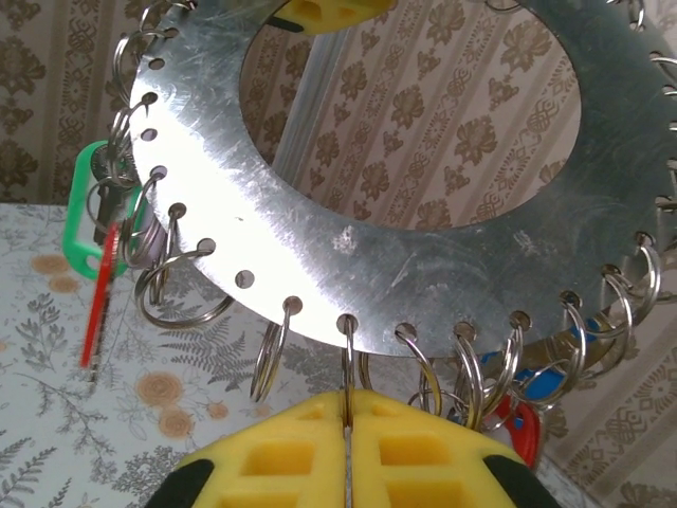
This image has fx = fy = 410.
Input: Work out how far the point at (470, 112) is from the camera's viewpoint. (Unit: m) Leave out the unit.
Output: 0.613
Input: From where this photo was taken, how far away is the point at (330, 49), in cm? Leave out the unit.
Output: 78.3
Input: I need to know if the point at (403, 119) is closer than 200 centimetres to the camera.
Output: yes
